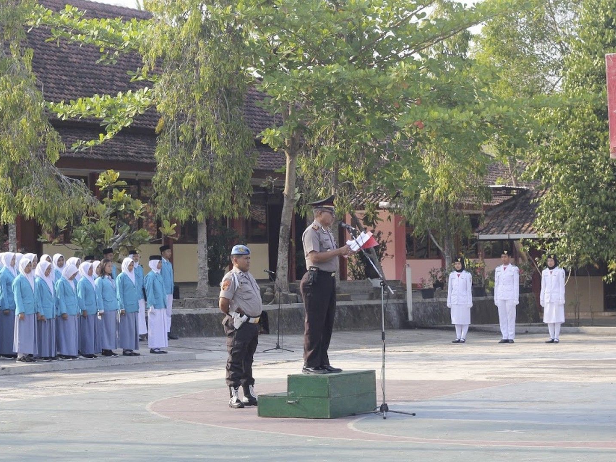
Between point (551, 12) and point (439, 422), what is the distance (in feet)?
106

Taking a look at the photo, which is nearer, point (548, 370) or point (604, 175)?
point (548, 370)

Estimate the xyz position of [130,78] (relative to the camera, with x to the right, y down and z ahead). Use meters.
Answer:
(-4.60, -3.96, 31.06)

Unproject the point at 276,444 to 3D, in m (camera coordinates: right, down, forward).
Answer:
(-0.25, 1.74, 9.75)

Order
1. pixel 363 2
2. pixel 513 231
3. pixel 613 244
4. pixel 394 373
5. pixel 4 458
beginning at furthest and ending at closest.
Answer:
pixel 513 231, pixel 613 244, pixel 363 2, pixel 394 373, pixel 4 458

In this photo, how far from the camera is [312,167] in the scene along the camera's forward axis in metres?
27.2

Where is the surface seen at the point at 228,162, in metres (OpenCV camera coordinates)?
(-1.69, -1.45, 25.31)

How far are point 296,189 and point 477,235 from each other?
358 inches

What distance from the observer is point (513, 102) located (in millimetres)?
24126

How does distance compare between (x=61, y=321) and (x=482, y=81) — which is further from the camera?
(x=482, y=81)

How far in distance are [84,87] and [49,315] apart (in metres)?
11.4

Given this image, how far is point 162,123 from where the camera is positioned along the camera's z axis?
25817mm

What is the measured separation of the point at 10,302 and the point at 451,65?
432 inches

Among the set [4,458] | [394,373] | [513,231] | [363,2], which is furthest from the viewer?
[513,231]

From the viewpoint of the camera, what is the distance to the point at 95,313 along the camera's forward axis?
19.9 meters

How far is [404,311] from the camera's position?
29.7 m

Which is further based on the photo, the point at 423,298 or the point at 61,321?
the point at 423,298

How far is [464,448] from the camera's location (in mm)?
9317

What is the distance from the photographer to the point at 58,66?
2955cm

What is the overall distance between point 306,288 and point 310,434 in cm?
212

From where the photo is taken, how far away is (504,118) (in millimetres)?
24208

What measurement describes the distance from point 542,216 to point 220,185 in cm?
896

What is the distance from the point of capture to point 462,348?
22.7 meters
